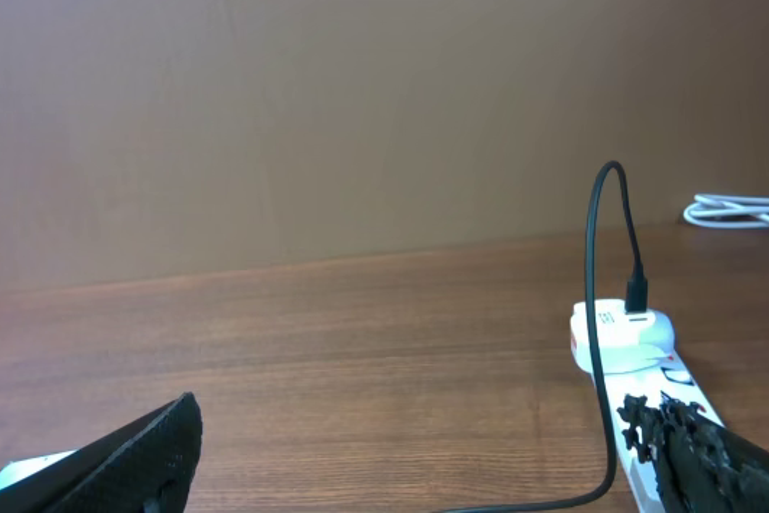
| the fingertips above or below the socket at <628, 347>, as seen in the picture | below |
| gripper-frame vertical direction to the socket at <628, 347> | down |
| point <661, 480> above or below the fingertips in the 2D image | below |
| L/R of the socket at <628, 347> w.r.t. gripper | right |
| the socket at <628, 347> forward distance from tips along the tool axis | 0.197 metres |
